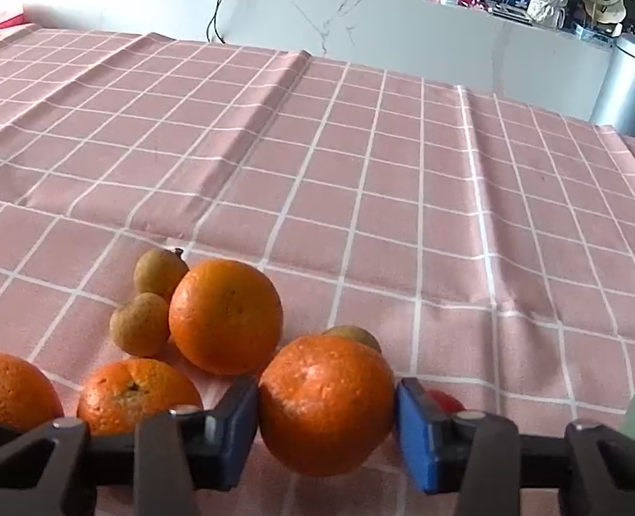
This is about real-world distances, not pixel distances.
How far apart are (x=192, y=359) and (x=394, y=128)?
0.923ft

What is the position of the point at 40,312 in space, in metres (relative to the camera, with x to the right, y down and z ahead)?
(-0.124, 0.024, 0.216)

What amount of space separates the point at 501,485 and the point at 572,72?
175.6cm

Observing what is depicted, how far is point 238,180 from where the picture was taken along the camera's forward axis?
1.045 feet

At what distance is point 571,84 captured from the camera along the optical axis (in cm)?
152.8

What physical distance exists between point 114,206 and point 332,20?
1.460 m

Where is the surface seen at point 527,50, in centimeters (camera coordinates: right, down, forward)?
(65.8, -65.7, 149.9)

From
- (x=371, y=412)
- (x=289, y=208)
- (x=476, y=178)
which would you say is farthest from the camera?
(x=476, y=178)

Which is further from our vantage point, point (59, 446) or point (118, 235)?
point (118, 235)

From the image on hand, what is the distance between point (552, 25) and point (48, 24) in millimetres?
1767

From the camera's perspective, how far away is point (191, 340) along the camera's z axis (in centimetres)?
18.9

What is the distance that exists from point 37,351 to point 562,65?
171.4cm

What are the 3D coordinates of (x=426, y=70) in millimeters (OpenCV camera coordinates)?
(341, -593, 1595)

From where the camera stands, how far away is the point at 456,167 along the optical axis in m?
0.375

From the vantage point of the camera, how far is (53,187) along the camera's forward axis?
29.2cm

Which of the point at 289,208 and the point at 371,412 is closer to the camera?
the point at 371,412

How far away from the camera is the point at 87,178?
30.5 cm

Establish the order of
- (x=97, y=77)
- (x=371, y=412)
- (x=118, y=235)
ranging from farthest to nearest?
(x=97, y=77)
(x=118, y=235)
(x=371, y=412)

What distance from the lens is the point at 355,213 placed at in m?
0.307

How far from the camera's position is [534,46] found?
1.489m

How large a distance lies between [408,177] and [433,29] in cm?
136.6

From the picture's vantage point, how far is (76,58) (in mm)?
470
